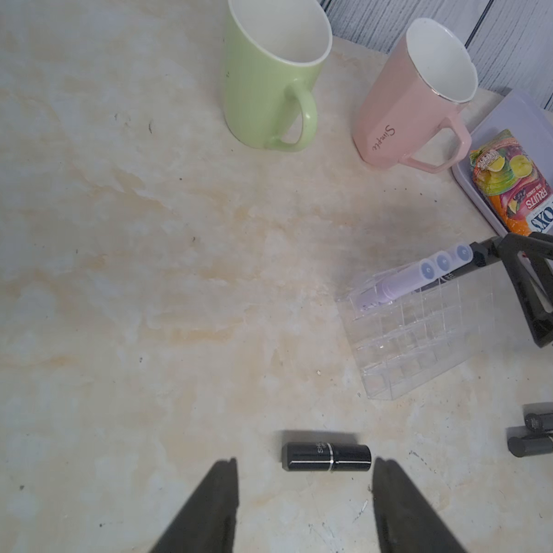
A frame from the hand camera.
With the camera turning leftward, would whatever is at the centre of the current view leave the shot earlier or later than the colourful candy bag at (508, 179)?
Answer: later
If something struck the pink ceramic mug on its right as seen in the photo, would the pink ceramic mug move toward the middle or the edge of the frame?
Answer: the middle
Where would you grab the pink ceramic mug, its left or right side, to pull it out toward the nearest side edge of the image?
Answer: right
